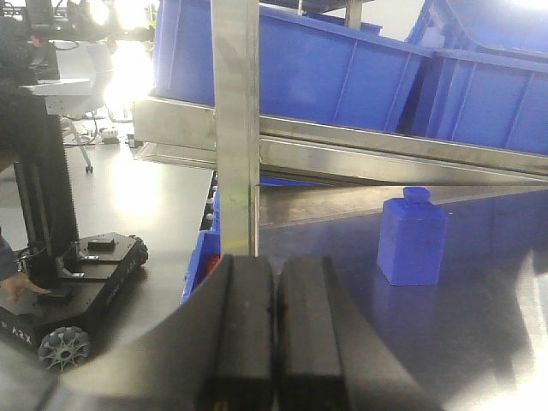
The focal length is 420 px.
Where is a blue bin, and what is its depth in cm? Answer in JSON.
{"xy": [480, 98], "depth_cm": 70.9}
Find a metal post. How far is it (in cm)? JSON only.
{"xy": [235, 19], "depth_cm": 56.2}
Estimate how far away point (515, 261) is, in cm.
44.4
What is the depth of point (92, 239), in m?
1.82
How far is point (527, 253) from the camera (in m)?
0.46
